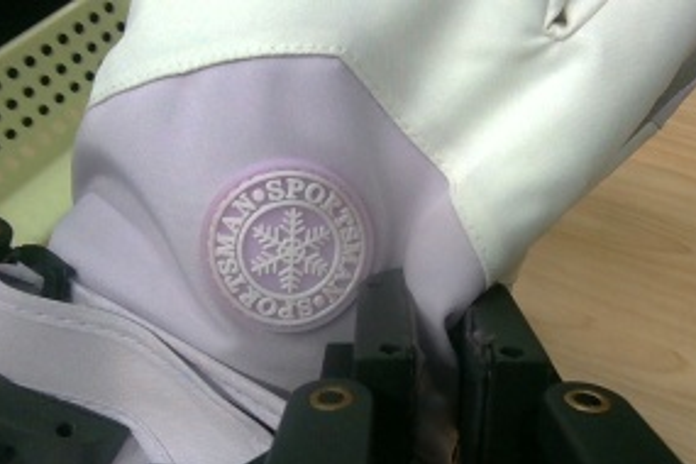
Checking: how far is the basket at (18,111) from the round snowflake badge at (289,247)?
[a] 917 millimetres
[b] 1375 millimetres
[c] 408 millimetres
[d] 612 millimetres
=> [c] 408 millimetres
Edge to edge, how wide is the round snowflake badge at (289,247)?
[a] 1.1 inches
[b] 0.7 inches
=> [a] 1.1 inches
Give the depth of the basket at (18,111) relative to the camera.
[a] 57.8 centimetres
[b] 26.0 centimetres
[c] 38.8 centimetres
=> [c] 38.8 centimetres
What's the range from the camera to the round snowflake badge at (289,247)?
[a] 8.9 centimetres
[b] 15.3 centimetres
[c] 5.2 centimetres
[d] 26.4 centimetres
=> [a] 8.9 centimetres
